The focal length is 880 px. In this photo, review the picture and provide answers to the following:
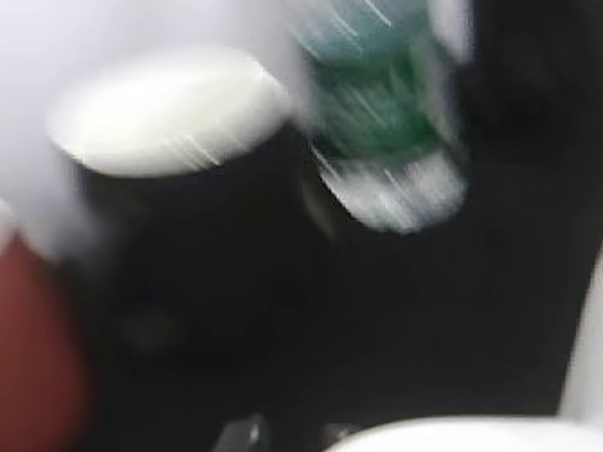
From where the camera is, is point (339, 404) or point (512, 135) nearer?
point (339, 404)

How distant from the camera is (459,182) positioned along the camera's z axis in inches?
13.48

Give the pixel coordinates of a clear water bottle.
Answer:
[380,81]

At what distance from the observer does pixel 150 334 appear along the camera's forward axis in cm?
26.6

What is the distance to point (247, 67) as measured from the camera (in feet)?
0.95

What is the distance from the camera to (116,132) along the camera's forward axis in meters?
0.29

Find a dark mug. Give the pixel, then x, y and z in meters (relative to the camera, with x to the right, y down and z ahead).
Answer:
[184, 197], at (-0.033, -0.008, 0.252)

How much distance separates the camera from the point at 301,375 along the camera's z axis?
0.27m

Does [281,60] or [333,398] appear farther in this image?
[281,60]

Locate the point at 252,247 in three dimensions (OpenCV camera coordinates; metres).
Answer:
(-0.015, 0.007, 0.265)

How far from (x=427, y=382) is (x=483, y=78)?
0.15 meters

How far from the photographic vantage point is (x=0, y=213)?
0.817 feet

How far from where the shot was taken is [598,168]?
13.02 inches

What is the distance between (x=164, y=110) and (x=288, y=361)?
9.5cm

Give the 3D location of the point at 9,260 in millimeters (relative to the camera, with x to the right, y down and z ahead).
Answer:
(-79, 9, 237)

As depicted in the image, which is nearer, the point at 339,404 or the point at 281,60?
the point at 339,404

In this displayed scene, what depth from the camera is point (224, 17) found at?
38.2cm

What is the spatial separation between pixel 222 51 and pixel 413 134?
0.369 feet

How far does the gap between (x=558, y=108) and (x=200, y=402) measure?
0.611ft
